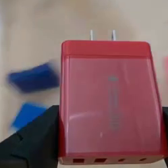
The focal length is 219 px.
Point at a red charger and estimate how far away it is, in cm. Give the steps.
Pixel: (111, 112)
Edge pixels: (60, 102), (160, 102)
Span in the image = 160 - 60 = 100 px
True span ~ 4.2 cm
Distance from the camera = focal length * true span / span in the image = 219 * 4.2 / 100 = 9.2 cm
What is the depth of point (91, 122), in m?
0.086
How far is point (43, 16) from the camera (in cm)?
37.2
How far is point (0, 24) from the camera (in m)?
0.406
